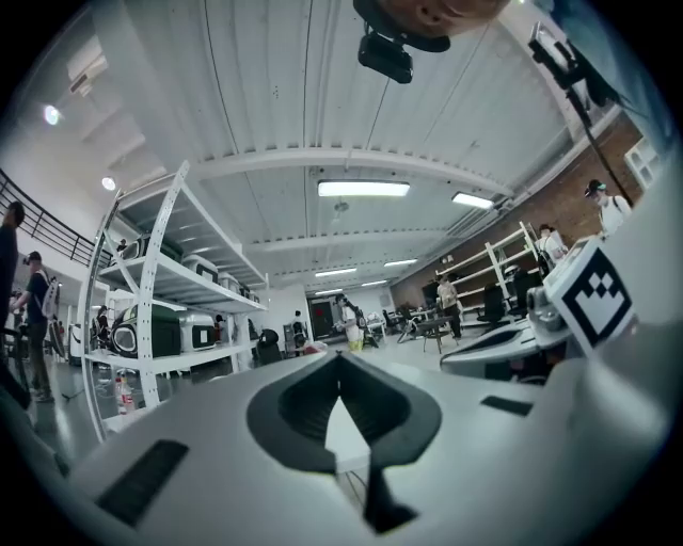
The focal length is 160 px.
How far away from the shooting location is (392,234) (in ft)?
11.896

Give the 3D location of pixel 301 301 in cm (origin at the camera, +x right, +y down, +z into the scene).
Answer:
(-139.1, 103.4, 567.7)

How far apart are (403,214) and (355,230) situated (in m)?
1.063

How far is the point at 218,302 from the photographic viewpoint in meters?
1.248

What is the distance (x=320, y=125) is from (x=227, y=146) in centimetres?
97.2

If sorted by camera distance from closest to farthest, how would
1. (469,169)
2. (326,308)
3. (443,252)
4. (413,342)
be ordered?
(469,169), (413,342), (443,252), (326,308)

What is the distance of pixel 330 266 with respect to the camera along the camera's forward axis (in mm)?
5020

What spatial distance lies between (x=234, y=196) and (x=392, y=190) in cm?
208.8

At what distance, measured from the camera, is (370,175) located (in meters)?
2.004

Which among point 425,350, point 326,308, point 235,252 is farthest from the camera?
point 326,308

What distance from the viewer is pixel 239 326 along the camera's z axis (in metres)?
2.049

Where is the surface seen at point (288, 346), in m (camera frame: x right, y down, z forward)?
(-1.737, 2.493, 5.042)

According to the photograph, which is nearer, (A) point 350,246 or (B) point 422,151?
(B) point 422,151

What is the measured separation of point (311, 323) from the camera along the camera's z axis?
562.4 centimetres

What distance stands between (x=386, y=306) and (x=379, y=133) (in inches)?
210.62

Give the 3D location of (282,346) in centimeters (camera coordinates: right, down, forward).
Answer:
(-195.6, 249.5, 501.0)

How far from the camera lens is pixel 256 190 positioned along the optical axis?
6.087ft

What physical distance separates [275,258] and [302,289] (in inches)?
86.68

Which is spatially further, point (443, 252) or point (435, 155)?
point (443, 252)

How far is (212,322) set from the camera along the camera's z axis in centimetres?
95.7

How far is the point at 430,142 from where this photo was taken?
153.6cm

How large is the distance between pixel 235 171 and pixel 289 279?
404.1 cm

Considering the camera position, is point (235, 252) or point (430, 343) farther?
point (430, 343)
